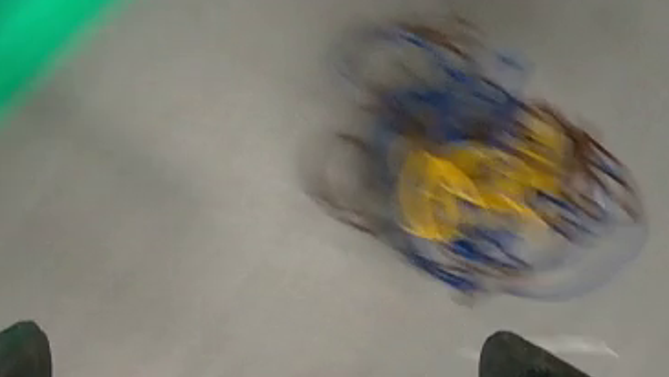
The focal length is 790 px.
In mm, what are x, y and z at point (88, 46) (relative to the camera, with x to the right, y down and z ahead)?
(-96, -55, 306)

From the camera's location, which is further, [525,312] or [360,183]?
[525,312]

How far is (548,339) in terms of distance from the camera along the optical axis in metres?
0.39

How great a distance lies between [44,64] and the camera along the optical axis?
27.3cm

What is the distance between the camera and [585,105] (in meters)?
0.38

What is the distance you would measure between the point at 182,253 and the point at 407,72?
12.4cm

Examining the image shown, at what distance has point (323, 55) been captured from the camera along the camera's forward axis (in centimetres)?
33.6

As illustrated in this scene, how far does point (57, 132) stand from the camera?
0.31 m

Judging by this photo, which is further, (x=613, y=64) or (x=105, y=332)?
(x=613, y=64)

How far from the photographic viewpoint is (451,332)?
36.8 cm

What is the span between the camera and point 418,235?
351mm

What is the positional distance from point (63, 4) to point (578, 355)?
0.931 ft

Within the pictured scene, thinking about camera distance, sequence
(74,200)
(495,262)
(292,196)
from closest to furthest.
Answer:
1. (74,200)
2. (292,196)
3. (495,262)

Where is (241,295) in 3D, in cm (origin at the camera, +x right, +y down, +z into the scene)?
(-4.0, 4.6, 33.5)

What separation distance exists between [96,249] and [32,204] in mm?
31

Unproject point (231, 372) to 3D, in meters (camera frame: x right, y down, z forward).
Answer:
(-0.045, 0.080, 0.337)

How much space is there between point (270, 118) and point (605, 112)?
16.0 centimetres

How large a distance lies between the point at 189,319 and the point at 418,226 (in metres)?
0.11

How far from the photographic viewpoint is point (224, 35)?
1.059ft

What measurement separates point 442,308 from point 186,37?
16.5 cm

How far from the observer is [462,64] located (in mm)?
356

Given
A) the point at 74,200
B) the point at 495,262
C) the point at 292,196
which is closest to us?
the point at 74,200

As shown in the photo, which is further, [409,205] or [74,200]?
[409,205]
